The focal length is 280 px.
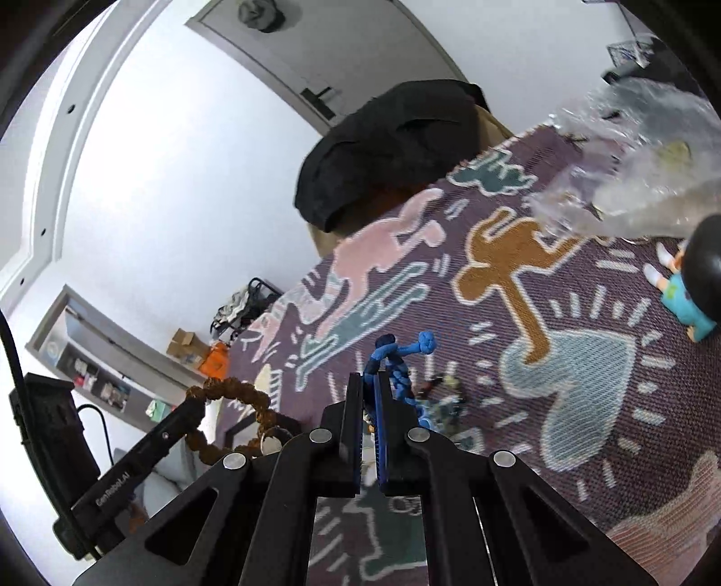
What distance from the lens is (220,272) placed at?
1.873 m

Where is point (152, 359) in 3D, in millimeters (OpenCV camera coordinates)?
(-2163, 504, 2180)

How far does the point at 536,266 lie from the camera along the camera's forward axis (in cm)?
22.3

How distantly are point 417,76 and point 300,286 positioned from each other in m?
1.451

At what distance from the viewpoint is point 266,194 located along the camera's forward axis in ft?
5.039

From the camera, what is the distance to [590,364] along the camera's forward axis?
0.484 ft

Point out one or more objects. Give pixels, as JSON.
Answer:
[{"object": "blue braided bracelet", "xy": [397, 356]}]

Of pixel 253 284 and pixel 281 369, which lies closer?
pixel 281 369

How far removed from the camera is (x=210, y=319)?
7.203ft

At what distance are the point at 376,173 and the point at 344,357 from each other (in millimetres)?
411

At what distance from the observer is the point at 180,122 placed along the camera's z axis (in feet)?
3.608

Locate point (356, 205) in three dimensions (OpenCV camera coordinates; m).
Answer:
(-0.019, -0.229, 0.577)

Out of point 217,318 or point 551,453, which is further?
point 217,318

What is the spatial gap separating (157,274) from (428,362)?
7.735ft

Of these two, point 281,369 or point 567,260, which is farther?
point 281,369

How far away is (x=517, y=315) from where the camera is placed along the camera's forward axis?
21.5 centimetres

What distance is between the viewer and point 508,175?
0.307 metres

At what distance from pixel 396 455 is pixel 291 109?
1.662 m
